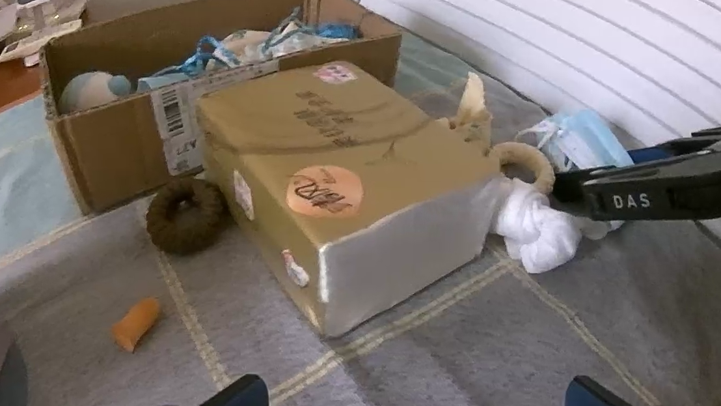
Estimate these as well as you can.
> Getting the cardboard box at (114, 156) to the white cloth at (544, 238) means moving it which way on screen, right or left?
right
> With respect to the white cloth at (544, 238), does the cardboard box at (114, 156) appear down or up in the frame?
up
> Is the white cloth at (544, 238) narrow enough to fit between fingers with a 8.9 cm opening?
yep
